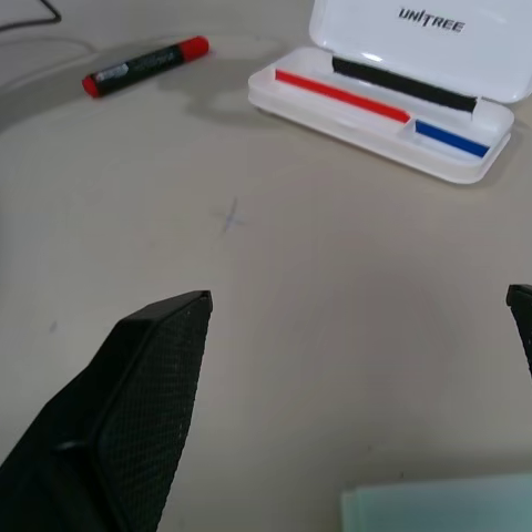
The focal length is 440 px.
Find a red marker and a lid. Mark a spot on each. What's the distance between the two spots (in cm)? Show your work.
Red marker: at (114, 78), depth ≈ 37.4 cm
Lid: at (483, 49), depth ≈ 33.4 cm
Offset across the image ≈ 30.5 cm
Depth offset = 37.4 − 33.4 = 4.0 cm
Total distance = √(offset across the image² + depth offset²) = √(30.5² + 4.0²) = 30.8 cm
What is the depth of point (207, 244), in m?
0.261
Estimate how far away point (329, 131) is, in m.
0.332
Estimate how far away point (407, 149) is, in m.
0.303
